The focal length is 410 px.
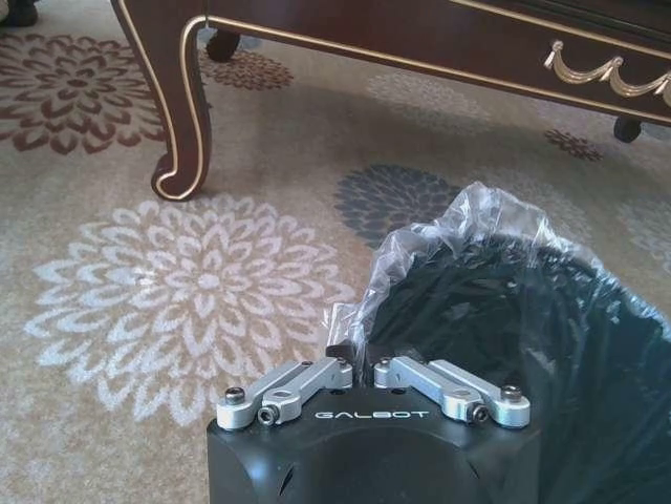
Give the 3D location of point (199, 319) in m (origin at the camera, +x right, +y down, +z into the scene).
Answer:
(-0.192, 0.087, 0.573)

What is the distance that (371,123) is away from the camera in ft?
3.801

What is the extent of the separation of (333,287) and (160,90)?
394 millimetres

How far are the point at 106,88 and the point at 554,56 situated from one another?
0.932 metres

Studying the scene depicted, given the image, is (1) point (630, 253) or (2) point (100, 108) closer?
(2) point (100, 108)

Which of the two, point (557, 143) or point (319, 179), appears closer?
point (319, 179)

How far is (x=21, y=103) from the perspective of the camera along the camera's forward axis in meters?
0.830

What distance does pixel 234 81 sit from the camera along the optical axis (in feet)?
3.744

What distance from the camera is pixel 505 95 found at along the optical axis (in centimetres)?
164.5

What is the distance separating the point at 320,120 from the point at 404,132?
0.795ft

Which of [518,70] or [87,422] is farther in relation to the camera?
[518,70]

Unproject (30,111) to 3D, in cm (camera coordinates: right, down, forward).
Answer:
(-61.6, -29.2, 82.1)

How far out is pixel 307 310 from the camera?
24.83 inches

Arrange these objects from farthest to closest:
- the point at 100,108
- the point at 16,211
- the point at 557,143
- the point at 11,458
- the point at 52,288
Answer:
1. the point at 557,143
2. the point at 100,108
3. the point at 16,211
4. the point at 52,288
5. the point at 11,458

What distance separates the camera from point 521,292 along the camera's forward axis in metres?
0.269

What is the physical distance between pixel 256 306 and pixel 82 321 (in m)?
0.226

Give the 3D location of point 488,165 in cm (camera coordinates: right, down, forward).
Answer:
(41.5, -25.4, 113.7)

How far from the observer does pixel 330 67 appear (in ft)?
4.581

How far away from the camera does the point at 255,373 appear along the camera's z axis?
0.536 m

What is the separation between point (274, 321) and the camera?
60.0 cm

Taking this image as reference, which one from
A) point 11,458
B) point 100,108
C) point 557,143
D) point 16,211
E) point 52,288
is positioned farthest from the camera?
point 557,143

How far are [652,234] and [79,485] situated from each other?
51.13 inches

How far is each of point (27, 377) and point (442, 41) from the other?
0.685 m
